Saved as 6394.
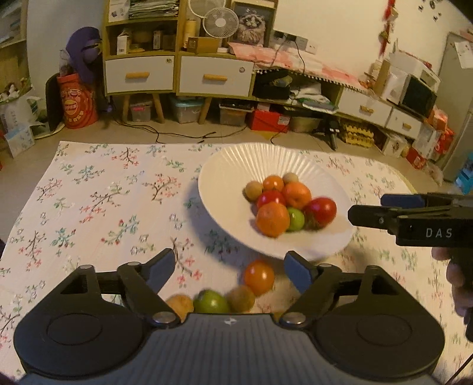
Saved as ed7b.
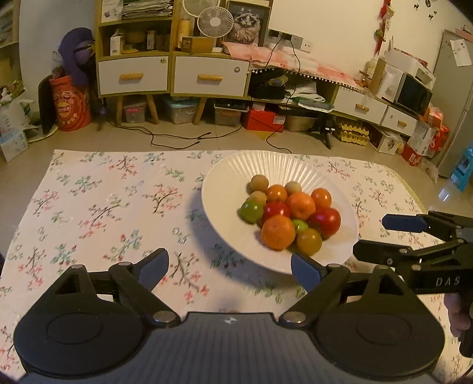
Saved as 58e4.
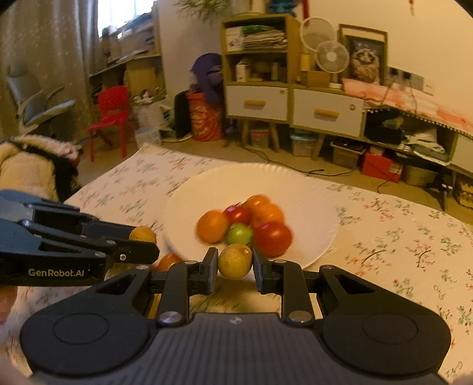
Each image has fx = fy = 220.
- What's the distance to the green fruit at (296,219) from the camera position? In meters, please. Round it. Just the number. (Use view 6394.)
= 0.25
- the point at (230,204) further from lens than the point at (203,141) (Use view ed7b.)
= No
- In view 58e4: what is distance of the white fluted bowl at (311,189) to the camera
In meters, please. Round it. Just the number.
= 0.29
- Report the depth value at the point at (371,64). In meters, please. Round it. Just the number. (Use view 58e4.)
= 0.86
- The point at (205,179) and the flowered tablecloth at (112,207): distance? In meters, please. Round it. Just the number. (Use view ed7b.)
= 0.13
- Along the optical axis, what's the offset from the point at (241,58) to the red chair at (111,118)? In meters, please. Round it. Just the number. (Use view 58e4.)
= 0.29
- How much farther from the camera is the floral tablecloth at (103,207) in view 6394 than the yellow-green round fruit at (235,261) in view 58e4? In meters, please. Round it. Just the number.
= 0.12
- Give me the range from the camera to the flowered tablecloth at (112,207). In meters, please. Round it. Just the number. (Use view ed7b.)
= 0.27
